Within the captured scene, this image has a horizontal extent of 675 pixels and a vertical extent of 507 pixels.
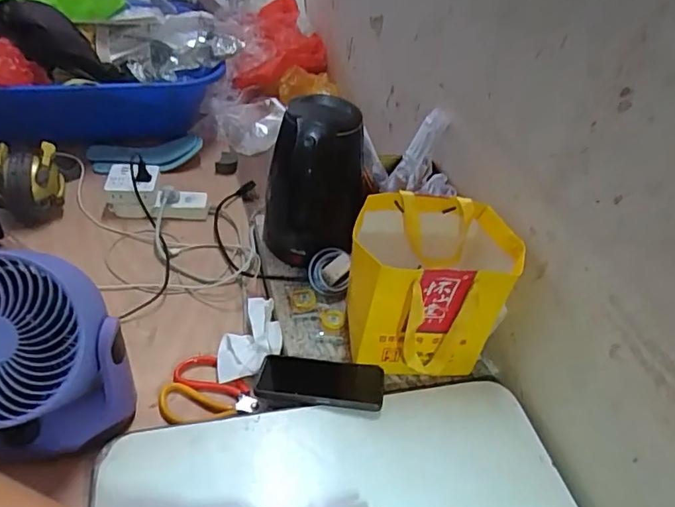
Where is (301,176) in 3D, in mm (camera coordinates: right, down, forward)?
(-52, -110, 755)

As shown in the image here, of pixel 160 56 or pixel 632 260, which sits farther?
pixel 160 56

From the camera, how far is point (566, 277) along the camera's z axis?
0.627 m

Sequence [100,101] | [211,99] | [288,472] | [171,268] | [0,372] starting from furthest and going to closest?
[211,99], [100,101], [171,268], [288,472], [0,372]

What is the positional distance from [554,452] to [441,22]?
26.21 inches

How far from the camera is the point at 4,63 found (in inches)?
35.16

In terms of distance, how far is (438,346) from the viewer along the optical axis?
0.706m

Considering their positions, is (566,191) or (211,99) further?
(211,99)

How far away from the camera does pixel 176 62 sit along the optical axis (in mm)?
1027

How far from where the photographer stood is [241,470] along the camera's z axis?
58.3 cm

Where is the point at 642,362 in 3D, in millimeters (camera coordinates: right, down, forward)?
(305, 109, 526)

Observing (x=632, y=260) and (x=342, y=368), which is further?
(x=342, y=368)

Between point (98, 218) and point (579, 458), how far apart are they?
0.837 meters

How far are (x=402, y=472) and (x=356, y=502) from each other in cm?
6.4

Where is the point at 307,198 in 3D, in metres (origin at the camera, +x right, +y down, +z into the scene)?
(-0.047, -0.085, 0.811)

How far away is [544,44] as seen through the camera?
63.4 centimetres

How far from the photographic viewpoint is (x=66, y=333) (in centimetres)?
53.7

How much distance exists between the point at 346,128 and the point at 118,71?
57.9cm

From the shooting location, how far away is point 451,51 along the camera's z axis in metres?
0.880

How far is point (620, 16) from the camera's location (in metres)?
0.540

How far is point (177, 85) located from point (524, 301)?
0.742 meters

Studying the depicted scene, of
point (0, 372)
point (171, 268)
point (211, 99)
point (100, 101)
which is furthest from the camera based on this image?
point (211, 99)

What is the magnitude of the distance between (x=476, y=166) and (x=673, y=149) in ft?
1.219
